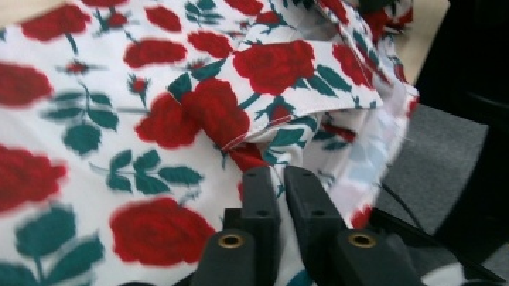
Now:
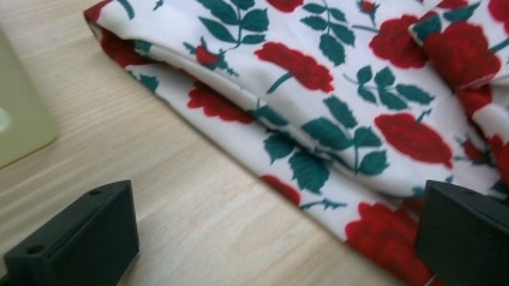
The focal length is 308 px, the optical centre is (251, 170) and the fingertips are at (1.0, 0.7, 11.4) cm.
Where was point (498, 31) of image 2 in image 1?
[244, 87]
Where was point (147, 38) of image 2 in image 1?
out of view
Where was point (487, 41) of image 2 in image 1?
[235, 98]
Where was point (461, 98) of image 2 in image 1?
[236, 160]
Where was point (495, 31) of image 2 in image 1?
[242, 88]
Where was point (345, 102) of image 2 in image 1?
[69, 206]
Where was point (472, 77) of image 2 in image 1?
[228, 137]
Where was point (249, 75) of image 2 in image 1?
out of view
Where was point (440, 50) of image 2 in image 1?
[195, 111]
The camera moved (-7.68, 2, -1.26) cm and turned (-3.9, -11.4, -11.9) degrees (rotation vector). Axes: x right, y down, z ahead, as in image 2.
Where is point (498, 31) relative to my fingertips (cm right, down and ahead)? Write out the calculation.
Match in image 1: (244, 87)
Lens distortion: small
Without the rotation = (244, 87) rotated by (3.9, 11.4, 11.9) degrees = (326, 69)
Shift in x = 326 - 498 = -172 px
Pixels from centre = 326 - 251 = 75 px
Depth = (focal length × move right - pixels from centre × move ahead) / shift = (308 × (-7.68) - 75 × (-1.26)) / (-172) = (-2365.44 - (-94.5)) / (-172) = -2270.94 / (-172) = 13.2 cm
Right of the camera = (x - centre x) × depth / focal length = (498 - 251) × 13.2 / 308 = 10.6 cm
Down from the camera = (y - centre y) × depth / focal length = (31 - 170) × 13.2 / 308 = -6.0 cm
Offset = (right, down, depth) - fingertips = (10.6, -6.0, 13.2) - (1.0, 0.7, 11.4) = (9.6, -6.7, 1.8) cm
Would the fingertips close on that exact spot? no
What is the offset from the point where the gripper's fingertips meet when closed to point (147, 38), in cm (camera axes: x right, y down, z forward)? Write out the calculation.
Match in image 1: out of view, so can't triangulate
Estimated depth ≈ 12.3 cm
Right of the camera = (x - centre x) × depth / focal length = (147 - 251) × 12.3 / 308 = -4.2 cm
Down from the camera = (y - centre y) × depth / focal length = (38 - 170) × 12.3 / 308 = -5.3 cm
Offset = (right, down, depth) - fingertips = (-4.2, -5.3, 12.3) - (1.0, 0.7, 11.4) = (-5.2, -6.0, 0.9) cm
Would the fingertips close on that exact spot? no
